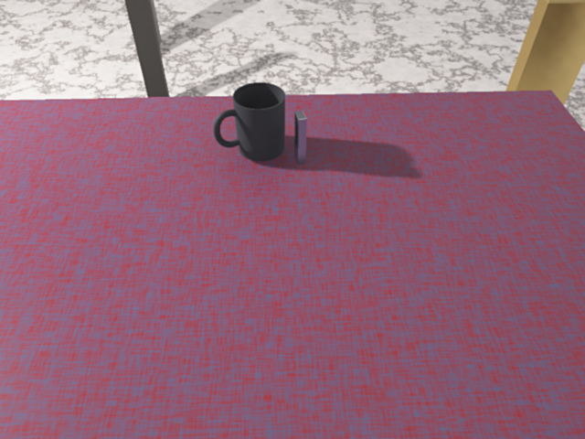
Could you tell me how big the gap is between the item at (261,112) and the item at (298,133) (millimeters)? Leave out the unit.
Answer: 20
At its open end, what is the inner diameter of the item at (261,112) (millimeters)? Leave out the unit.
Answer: 73
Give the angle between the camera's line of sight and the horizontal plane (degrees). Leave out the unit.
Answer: 45
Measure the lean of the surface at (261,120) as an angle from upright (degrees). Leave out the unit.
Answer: 1
